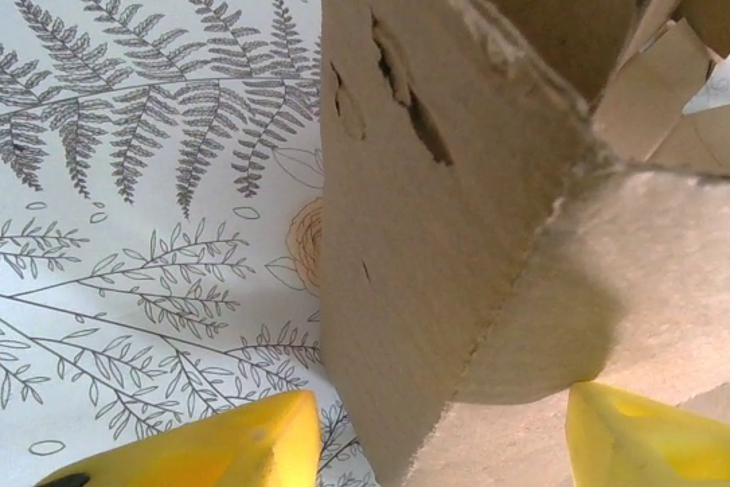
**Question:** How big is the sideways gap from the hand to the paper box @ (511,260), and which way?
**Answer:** Right by 0.7 cm.

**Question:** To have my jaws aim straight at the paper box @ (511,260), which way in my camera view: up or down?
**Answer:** Up.

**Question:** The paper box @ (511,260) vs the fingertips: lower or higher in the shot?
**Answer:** Higher.

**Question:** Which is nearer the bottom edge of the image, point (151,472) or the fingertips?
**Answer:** Point (151,472).

